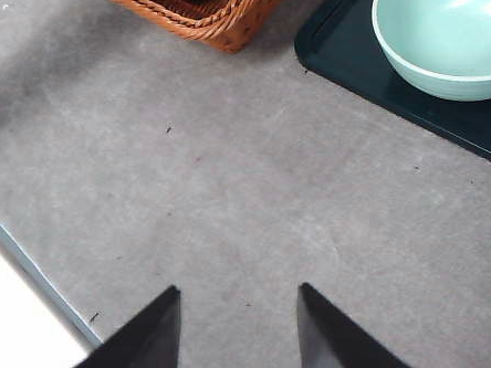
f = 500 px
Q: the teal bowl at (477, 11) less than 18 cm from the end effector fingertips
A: nope
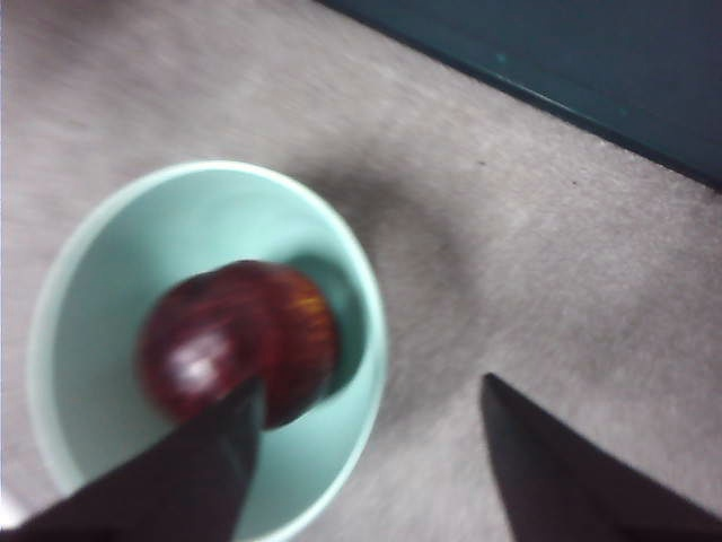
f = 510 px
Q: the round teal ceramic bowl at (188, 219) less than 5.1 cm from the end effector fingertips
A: nope
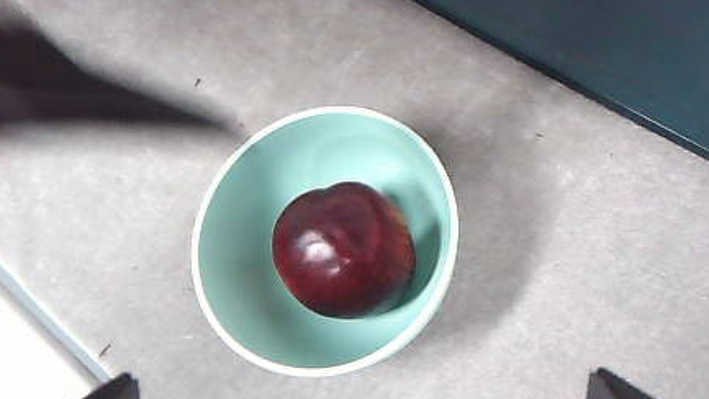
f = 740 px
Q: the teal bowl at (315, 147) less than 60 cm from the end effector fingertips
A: yep
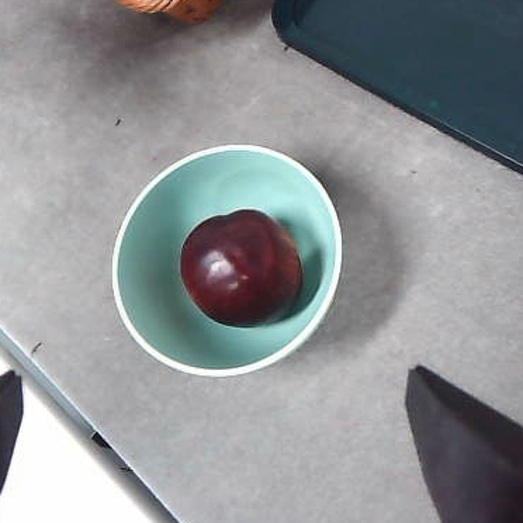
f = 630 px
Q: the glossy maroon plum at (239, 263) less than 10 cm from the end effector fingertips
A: nope
